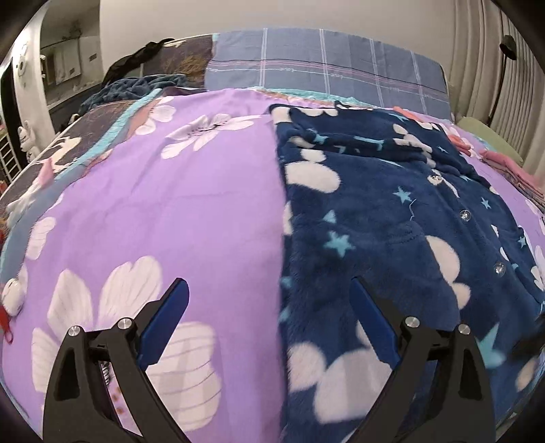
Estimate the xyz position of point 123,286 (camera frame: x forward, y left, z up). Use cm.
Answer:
(15.6, 13.8, -6.1)

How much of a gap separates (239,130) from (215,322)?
35.2cm

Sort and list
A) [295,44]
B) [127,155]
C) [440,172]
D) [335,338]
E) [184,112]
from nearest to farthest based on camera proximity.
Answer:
[335,338]
[440,172]
[127,155]
[184,112]
[295,44]

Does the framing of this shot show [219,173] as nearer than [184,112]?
Yes

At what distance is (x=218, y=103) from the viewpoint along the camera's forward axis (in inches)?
22.71

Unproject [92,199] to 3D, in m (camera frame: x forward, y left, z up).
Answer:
(0.256, 0.297, 0.036)

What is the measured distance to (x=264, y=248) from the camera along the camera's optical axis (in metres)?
0.175

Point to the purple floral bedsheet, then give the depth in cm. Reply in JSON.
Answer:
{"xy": [170, 211], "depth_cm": 22.0}

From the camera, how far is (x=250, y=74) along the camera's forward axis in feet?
2.653

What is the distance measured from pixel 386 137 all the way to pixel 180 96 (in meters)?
0.632

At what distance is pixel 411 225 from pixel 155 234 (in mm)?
259

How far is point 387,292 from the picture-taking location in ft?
0.417

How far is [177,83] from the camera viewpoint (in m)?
0.817

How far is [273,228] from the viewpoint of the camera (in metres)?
0.190

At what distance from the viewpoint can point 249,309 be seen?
0.136 meters

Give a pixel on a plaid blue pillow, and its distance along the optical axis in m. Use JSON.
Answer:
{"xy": [324, 72], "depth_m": 0.823}

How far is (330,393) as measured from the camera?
0.088 m

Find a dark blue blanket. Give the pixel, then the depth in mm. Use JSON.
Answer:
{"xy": [133, 89], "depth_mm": 691}

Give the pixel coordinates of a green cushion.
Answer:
(491, 140)

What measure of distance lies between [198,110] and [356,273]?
0.612 metres

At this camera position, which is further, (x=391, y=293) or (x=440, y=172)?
(x=440, y=172)
